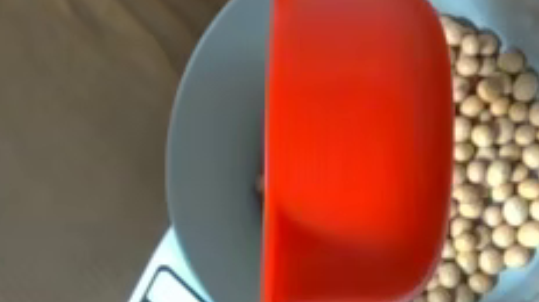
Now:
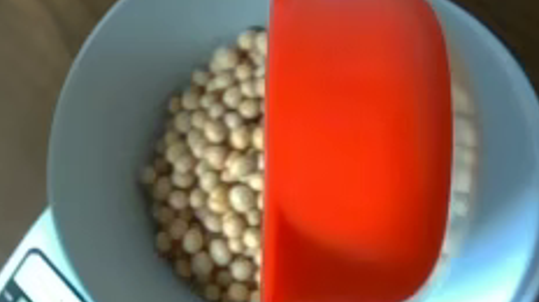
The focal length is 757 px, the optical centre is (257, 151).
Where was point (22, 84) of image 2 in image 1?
[135, 109]
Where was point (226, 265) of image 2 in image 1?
hidden
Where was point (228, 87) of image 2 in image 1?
hidden
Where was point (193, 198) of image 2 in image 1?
hidden
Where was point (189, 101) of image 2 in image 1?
hidden
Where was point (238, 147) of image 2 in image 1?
hidden
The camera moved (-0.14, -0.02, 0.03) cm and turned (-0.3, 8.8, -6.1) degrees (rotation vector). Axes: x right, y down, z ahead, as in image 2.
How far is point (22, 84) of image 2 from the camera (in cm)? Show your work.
Same point in image 1: (135, 109)
Lens distortion: small
Corrected for the turn = (135, 109) rotated by (0.3, -8.8, 6.1) degrees = (18, 84)
Shift in x = 18 - 22 = -4 px, too small to triangulate
Depth by eye ≈ 32.8 cm
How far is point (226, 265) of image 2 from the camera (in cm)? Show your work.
Same point in image 1: hidden, so can't triangulate
Depth by eye ≈ 23.3 cm
